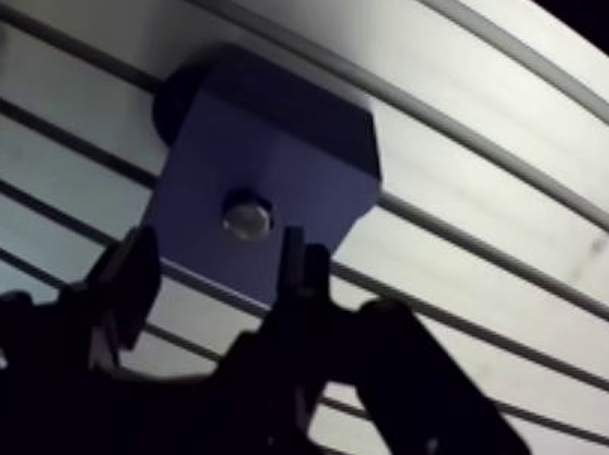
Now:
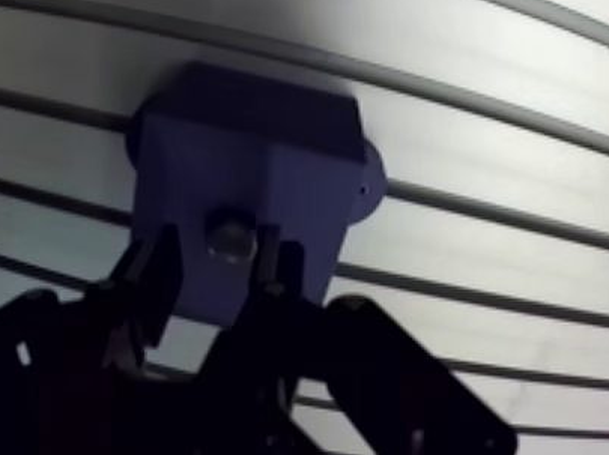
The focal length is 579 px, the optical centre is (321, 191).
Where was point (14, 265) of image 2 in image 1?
[13, 192]
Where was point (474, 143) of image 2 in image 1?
[464, 176]
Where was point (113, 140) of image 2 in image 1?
[141, 97]
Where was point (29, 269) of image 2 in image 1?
[28, 200]
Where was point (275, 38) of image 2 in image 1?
[314, 42]
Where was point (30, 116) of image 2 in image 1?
[65, 55]
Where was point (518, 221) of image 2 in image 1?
[484, 253]
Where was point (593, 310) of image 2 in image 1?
[531, 346]
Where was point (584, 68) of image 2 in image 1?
[576, 134]
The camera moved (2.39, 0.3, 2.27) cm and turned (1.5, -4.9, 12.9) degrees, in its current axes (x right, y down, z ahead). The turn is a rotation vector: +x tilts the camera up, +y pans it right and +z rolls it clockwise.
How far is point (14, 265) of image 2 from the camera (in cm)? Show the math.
Same point in image 1: (13, 192)
Lens distortion: too large to triangulate
Depth by eye ≈ 29.5 cm
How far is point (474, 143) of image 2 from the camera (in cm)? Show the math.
Same point in image 1: (464, 176)
Lens distortion: small
Without the rotation = (464, 176) rotated by (-1.5, 4.9, -12.9) degrees = (512, 153)
Parallax in x = 512 − 474 = 38 px
Pixels from centre = 512 − 321 = 191 px
Depth = (focal length × move right − pixels from centre × move ahead) ÷ parallax = (579 × 2.39 − 191 × 2.27) ÷ 38 = (1383.81 − 433.57) ÷ 38 = 950.24 ÷ 38 = 25.0 cm
